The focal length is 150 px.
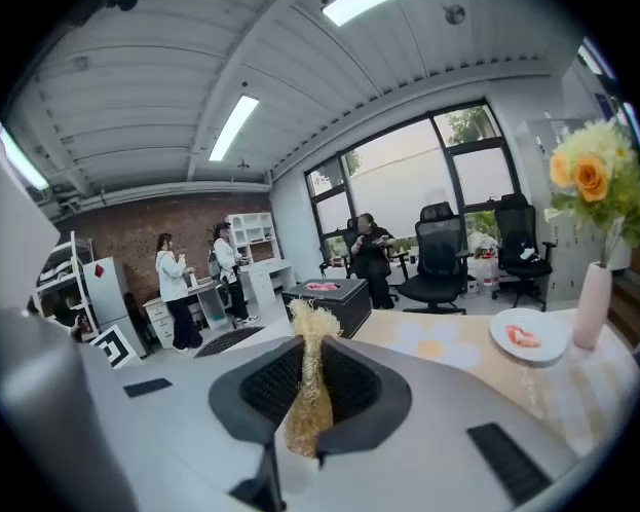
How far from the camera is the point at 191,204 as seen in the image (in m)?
2.442

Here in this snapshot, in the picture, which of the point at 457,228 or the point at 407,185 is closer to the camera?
the point at 457,228

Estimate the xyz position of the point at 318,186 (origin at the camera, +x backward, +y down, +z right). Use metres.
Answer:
(-3.170, -1.486, -0.018)

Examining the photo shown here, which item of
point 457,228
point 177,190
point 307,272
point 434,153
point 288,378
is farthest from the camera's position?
point 307,272

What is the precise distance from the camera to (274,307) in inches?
104.65

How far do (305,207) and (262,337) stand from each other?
3.141 metres

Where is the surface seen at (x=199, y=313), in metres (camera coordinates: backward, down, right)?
(-2.203, 0.991, -2.105)

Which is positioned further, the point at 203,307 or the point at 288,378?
the point at 203,307

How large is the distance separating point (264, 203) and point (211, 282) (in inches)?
88.55

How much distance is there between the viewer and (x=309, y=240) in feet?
11.016

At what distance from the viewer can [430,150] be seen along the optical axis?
1.757 meters

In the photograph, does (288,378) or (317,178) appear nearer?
(288,378)

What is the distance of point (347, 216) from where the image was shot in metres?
2.914

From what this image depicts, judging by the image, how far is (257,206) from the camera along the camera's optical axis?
136.88 inches

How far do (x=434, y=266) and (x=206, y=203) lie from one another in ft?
12.664

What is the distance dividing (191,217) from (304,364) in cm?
349.4

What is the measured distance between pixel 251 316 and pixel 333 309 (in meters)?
2.583

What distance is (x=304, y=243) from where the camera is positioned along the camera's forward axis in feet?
11.300

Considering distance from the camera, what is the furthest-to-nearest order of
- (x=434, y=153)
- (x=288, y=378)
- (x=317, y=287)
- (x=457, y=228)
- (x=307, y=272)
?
(x=307, y=272), (x=434, y=153), (x=457, y=228), (x=317, y=287), (x=288, y=378)

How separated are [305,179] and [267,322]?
9.643 feet

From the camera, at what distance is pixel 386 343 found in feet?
0.844

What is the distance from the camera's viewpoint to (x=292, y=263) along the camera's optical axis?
3.775 m

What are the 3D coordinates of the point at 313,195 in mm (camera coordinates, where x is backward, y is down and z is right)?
(-3280, -1318, -132)
